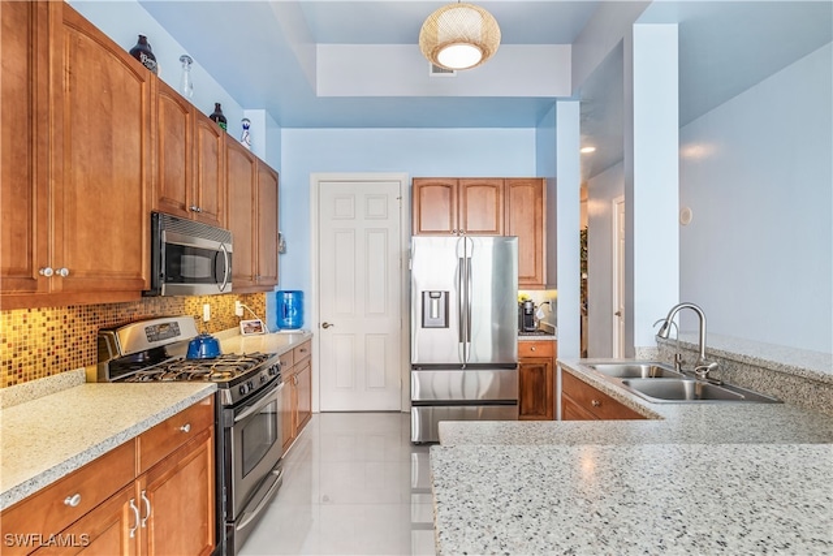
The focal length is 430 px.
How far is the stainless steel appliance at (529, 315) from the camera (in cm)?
384.6
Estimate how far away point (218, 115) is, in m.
2.812
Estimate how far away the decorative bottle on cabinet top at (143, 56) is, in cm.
202.5
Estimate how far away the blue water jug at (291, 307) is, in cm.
392.2
